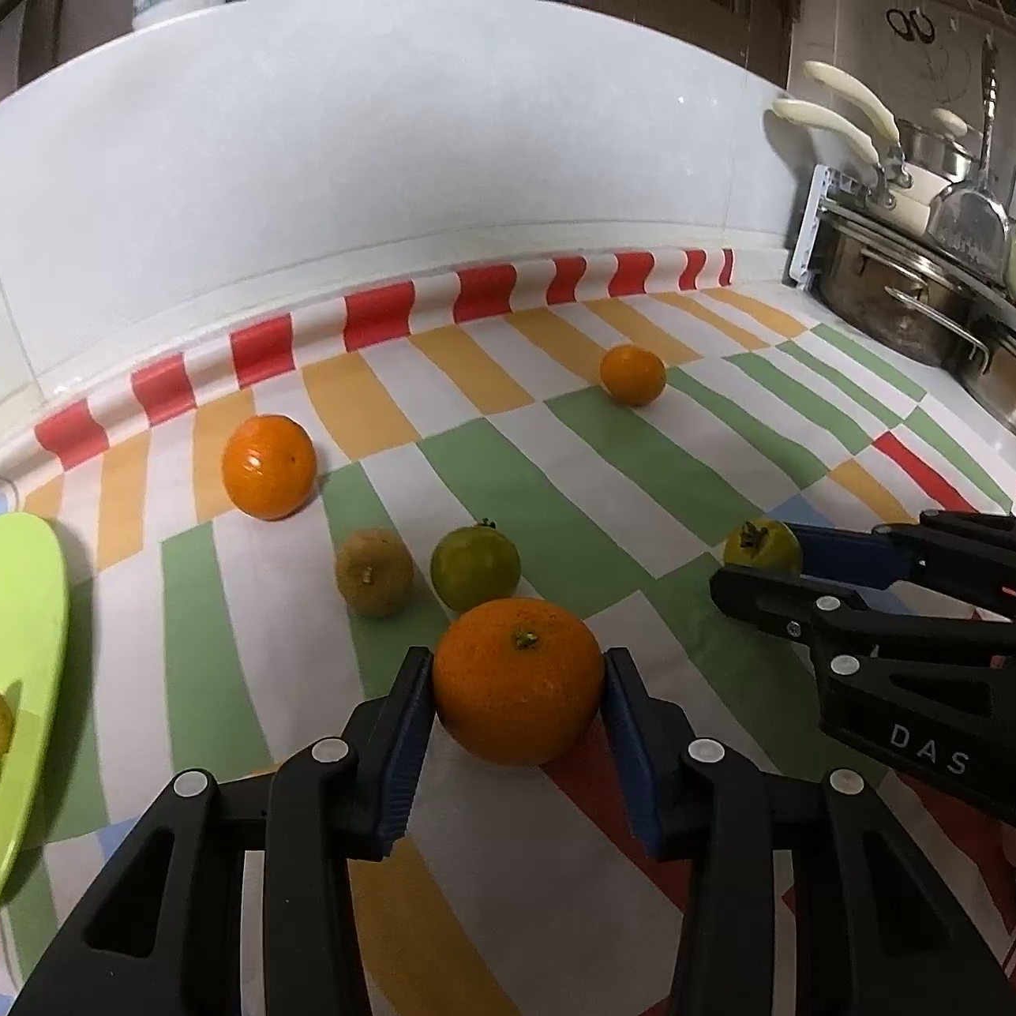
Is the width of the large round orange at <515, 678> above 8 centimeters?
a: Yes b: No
b
